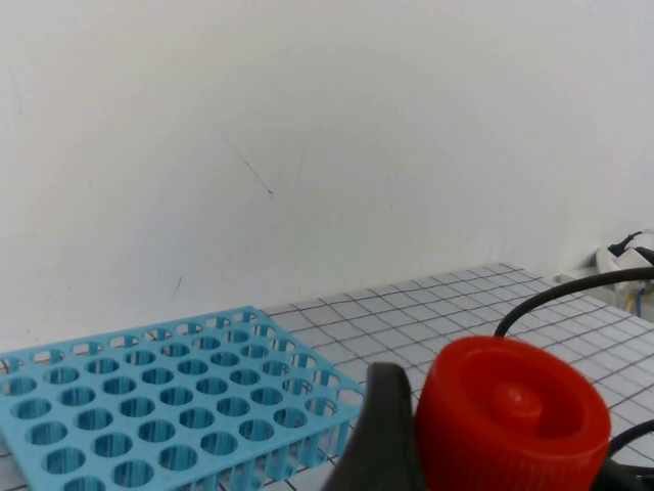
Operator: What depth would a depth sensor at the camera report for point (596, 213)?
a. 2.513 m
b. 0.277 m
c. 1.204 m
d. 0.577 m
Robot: c
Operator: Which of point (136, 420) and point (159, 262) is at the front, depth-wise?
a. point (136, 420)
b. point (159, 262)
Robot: a
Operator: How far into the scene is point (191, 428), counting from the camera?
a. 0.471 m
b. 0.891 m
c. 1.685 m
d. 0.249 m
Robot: a
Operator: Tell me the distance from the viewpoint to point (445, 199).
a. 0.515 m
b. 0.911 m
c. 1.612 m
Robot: b
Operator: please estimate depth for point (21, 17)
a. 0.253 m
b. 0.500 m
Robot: b
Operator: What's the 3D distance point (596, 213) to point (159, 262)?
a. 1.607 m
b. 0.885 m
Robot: b
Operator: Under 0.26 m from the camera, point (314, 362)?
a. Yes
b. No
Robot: b
